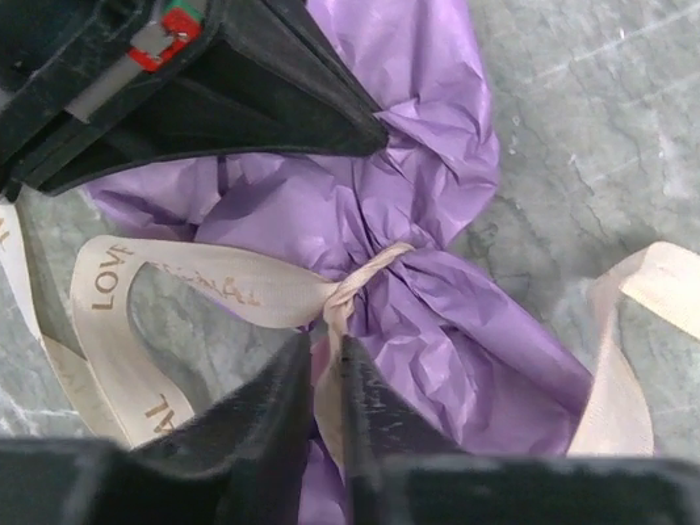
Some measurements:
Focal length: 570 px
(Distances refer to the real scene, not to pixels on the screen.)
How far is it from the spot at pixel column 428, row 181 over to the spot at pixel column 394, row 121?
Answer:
~2.4 cm
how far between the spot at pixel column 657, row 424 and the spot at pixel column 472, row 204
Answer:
~9.9 cm
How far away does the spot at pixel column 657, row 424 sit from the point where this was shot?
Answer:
~19.2 cm
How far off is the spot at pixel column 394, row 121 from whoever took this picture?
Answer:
~19.8 cm
